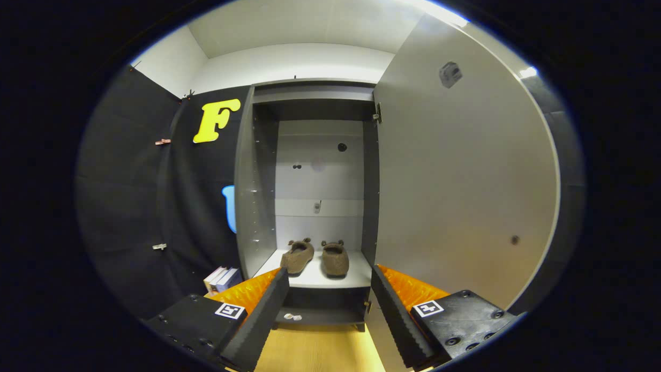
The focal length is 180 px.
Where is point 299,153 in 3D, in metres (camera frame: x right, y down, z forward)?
(-0.127, -0.152, 0.696)

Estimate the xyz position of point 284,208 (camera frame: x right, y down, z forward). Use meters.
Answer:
(-0.181, 0.100, 0.673)

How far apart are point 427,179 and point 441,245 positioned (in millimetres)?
103

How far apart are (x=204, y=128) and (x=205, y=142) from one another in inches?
4.67

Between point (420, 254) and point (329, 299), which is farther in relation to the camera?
point (329, 299)

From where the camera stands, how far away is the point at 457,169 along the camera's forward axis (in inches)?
6.17

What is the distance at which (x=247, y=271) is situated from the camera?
1.170 feet

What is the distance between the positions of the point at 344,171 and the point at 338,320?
0.624 m

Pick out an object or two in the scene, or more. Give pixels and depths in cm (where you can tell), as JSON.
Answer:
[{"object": "black cloth wall", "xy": [140, 209]}, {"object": "open tall grey shoe cabinet", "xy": [316, 182], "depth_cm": 68.4}, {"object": "wide grey cabinet door", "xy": [461, 171]}]

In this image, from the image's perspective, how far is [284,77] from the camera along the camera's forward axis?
3.049 feet

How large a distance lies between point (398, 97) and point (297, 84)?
0.307 metres

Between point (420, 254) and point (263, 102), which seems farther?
point (263, 102)

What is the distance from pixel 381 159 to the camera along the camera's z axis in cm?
40.3

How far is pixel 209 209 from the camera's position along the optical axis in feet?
2.457

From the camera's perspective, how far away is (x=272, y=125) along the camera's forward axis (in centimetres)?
62.5

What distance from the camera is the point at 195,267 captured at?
0.663m

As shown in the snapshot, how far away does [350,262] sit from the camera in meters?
0.525

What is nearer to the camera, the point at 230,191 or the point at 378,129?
the point at 378,129
